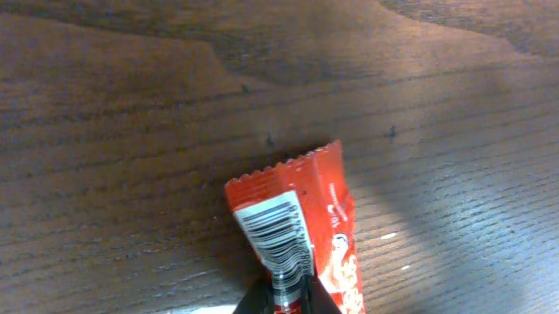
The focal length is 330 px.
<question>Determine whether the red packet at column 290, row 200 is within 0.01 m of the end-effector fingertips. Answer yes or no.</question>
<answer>no</answer>
